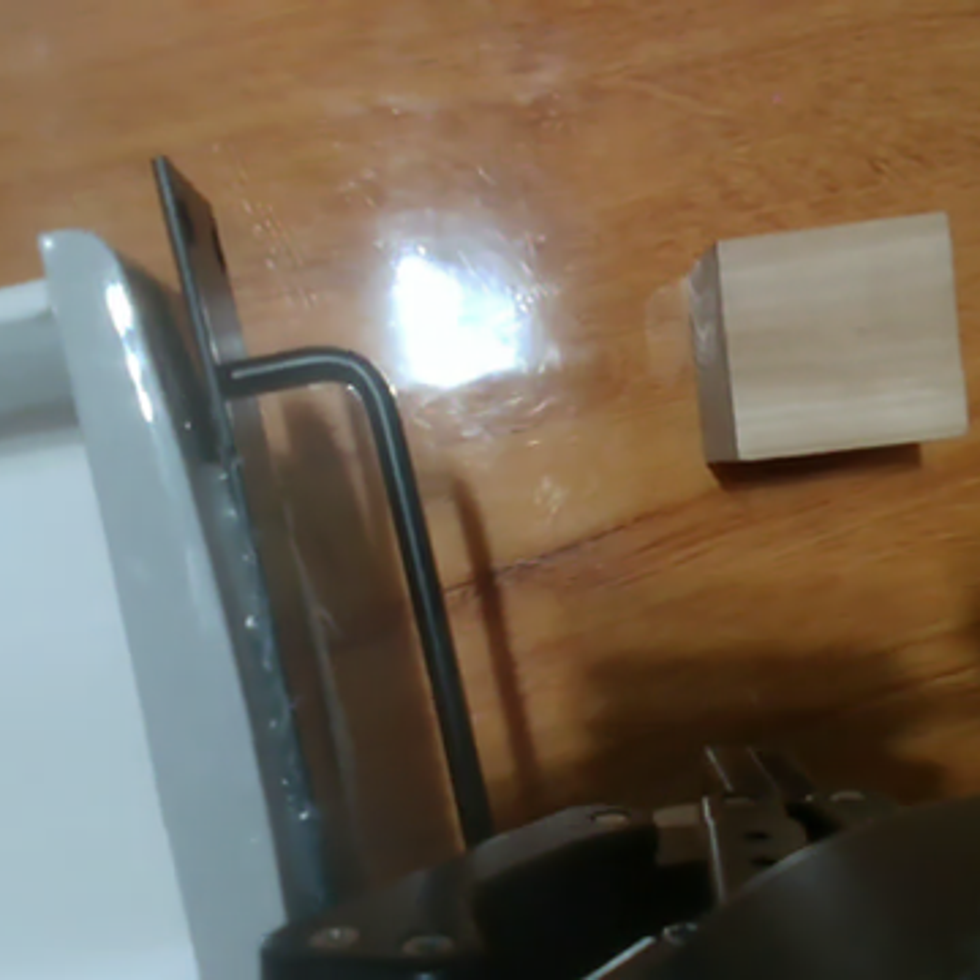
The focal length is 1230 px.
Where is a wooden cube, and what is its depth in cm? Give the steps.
Location: (828, 300)
Opposite edges: (815, 229), (838, 449)
Apparent size = √((838 - 815)² + (449 - 229)²) = 221 px
Real size ≈ 5.7 cm
Distance = focal length · real size / apparent size = 1230 · 5.7 / 221 = 31.7 cm
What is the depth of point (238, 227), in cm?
37.0
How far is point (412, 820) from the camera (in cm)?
37.4
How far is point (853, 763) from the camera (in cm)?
38.0
